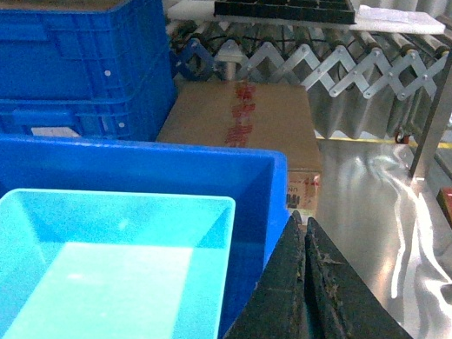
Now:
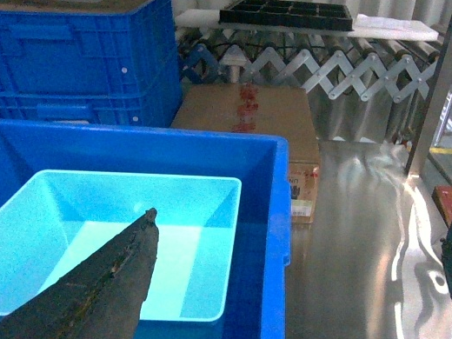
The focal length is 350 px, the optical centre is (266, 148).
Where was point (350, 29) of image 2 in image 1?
[353, 22]
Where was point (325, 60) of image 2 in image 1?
[326, 55]
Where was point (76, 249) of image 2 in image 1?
[54, 274]
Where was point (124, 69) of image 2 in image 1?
[108, 72]
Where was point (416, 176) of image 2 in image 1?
[421, 179]
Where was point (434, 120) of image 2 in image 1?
[442, 122]
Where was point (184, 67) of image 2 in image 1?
[177, 63]
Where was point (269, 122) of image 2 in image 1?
[267, 123]
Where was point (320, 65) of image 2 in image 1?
[320, 61]
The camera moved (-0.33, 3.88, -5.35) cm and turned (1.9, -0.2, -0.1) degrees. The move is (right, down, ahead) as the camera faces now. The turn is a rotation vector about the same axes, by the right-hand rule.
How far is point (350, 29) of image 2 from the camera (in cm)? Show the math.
Same point in image 1: (353, 22)
Lens distortion: small
With the camera's turn undone = (353, 22) rotated by (-1.9, 0.2, 0.1) degrees = (354, 35)
Disparity in y = 35 - 29 = 6 px, too small to triangulate
Depth by eye: about 117.6 cm
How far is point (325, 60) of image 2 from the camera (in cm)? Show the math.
Same point in image 1: (326, 55)
Lens distortion: small
With the camera's turn undone = (326, 55) rotated by (-1.9, 0.2, 0.1) degrees = (327, 67)
Disparity in y = 67 - 60 = 7 px, too small to triangulate
Depth by eye: about 112.9 cm
